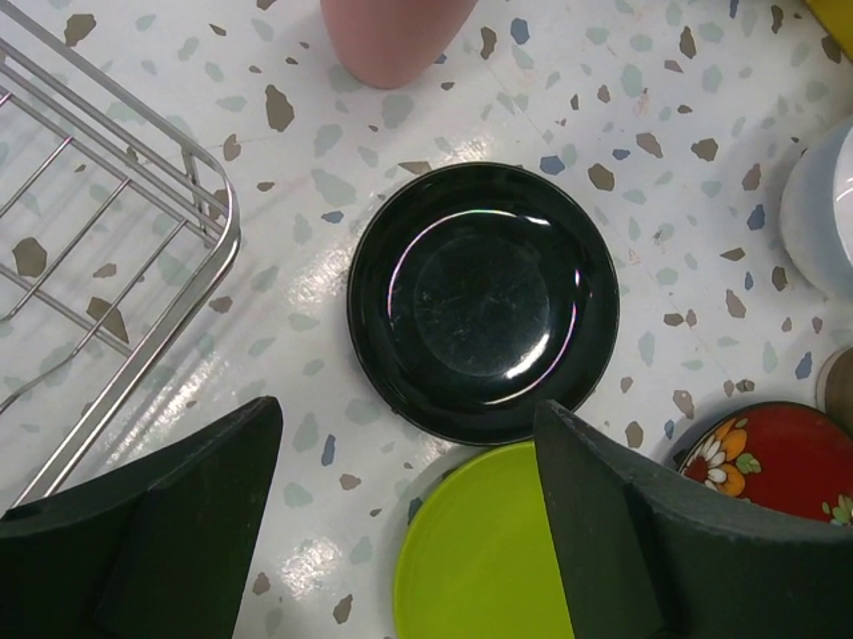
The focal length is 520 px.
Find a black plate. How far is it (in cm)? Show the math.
Pixel: (484, 292)
Opposite edges: (483, 163), (483, 443)
Size in pixels = 443 - 163 = 280 px
Real size: about 14.9 cm
Depth = focal length * real size / size in pixels = 520 * 14.9 / 280 = 27.7 cm
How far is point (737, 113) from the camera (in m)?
0.336
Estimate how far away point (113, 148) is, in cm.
25.6
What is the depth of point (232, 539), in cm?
11.2
